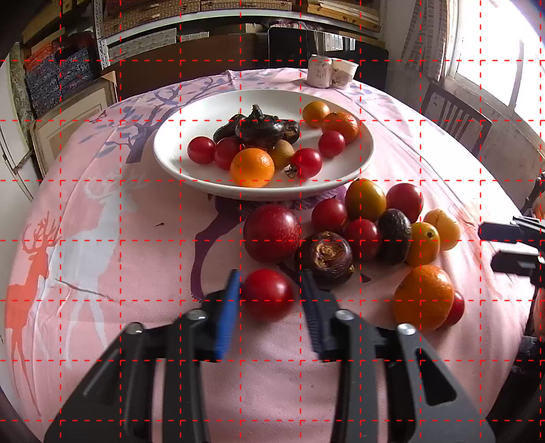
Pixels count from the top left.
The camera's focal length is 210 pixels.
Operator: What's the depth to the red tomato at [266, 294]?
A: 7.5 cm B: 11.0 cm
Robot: B
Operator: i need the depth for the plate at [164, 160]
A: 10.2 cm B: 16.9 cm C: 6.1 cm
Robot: B
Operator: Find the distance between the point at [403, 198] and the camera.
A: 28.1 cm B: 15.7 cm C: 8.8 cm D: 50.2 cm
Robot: B
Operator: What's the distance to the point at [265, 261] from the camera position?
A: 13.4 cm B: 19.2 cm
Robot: A
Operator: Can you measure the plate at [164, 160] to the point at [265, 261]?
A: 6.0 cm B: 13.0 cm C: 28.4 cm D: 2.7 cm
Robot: B
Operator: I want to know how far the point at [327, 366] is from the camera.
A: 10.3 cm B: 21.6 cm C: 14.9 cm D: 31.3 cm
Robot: A
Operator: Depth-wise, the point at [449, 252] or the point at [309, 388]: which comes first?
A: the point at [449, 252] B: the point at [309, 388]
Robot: B
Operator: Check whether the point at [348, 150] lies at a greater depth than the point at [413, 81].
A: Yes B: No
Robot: B
